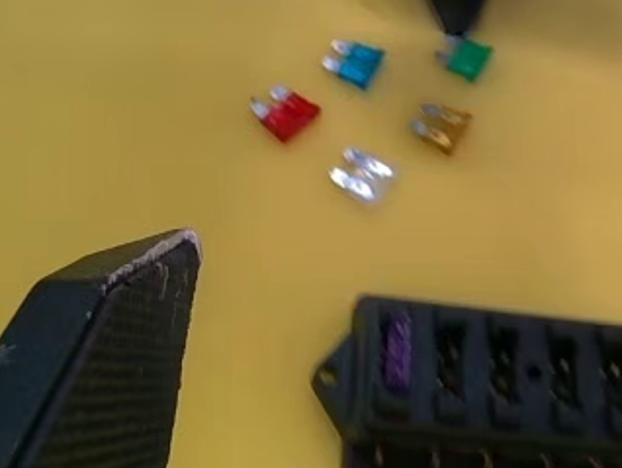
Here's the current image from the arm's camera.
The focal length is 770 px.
Query: what is distance of the spot at pixel x=521, y=337 to the camera
Use a full sentence.
Result: By my estimate, the spot at pixel x=521, y=337 is 20.2 centimeters from the camera.
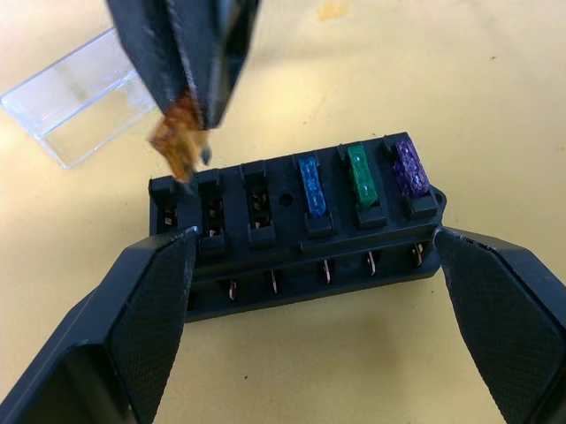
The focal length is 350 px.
Query: what is distance of the spot at pixel x=516, y=82 to the camera
Use a full sentence.
Result: By my estimate, the spot at pixel x=516, y=82 is 16.7 centimeters from the camera.
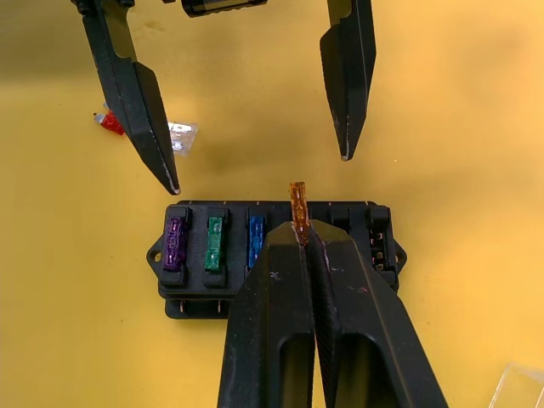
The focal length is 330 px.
Query: what is distance of the spot at pixel x=224, y=149 to the camera
Use a full sentence.
Result: By my estimate, the spot at pixel x=224, y=149 is 17.0 centimeters from the camera.
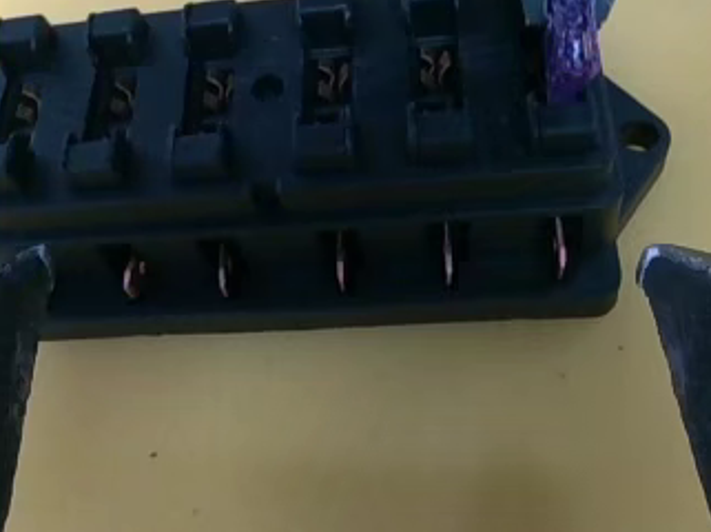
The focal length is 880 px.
Query: what is distance of the spot at pixel x=238, y=408 to the camera
Use a full sentence.
Result: By my estimate, the spot at pixel x=238, y=408 is 13.6 centimeters from the camera.
